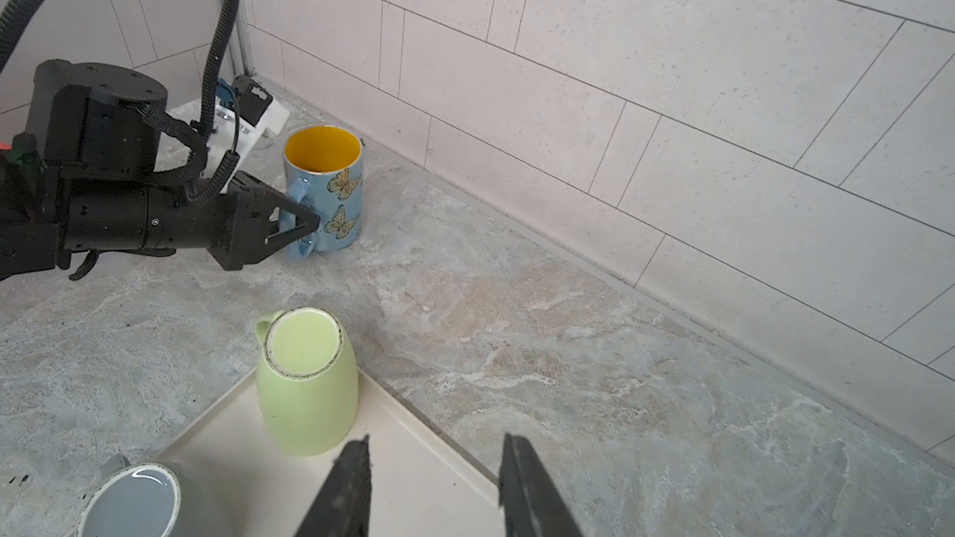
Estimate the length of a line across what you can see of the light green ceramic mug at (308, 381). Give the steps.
True size ~ 11.8 cm
Endpoints: (297, 308), (319, 453)
Size in the image = sqrt((319 - 297)**2 + (453 - 308)**2) = 147 px
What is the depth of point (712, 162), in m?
0.464
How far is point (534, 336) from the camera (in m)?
0.493
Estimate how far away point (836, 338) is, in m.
0.473
